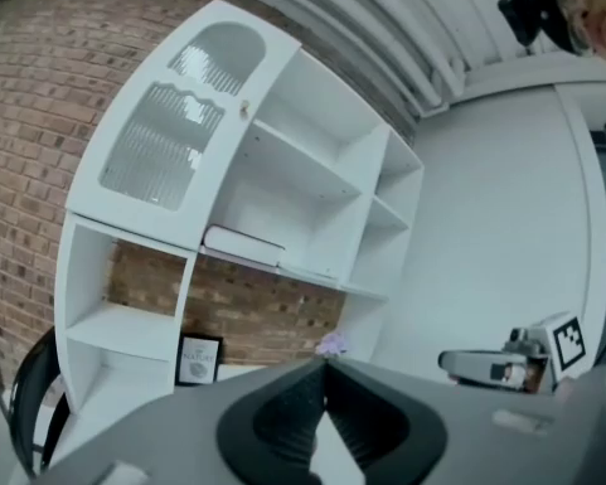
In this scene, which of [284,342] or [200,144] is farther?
[284,342]

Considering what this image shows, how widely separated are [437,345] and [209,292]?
1.056 meters

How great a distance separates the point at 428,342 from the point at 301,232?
831 millimetres

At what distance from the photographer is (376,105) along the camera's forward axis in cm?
106.7

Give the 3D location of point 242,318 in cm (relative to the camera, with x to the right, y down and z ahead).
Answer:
(-25.3, 30.5, 72.8)

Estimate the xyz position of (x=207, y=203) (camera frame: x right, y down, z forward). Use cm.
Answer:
(-19.5, -8.2, 37.1)

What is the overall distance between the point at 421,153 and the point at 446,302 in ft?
3.537

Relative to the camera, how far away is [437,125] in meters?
1.144

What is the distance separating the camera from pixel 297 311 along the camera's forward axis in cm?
85.3

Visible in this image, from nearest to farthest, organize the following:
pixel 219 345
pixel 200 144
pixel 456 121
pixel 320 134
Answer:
1. pixel 200 144
2. pixel 219 345
3. pixel 320 134
4. pixel 456 121

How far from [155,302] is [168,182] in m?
0.476

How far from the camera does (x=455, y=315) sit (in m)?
0.697

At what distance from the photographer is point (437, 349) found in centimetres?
70.1

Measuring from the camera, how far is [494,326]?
0.532 m

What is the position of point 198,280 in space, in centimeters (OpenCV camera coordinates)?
(-38.4, 13.0, 64.6)

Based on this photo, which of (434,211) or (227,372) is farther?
(434,211)

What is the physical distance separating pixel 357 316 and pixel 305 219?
493 mm

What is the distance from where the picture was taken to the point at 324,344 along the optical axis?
0.729 metres

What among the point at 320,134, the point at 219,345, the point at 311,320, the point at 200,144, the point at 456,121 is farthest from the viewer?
the point at 456,121

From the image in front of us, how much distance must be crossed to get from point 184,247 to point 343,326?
2.518ft

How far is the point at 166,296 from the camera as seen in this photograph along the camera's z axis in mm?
592

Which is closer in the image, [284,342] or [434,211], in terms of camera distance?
[284,342]

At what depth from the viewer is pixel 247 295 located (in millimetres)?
737
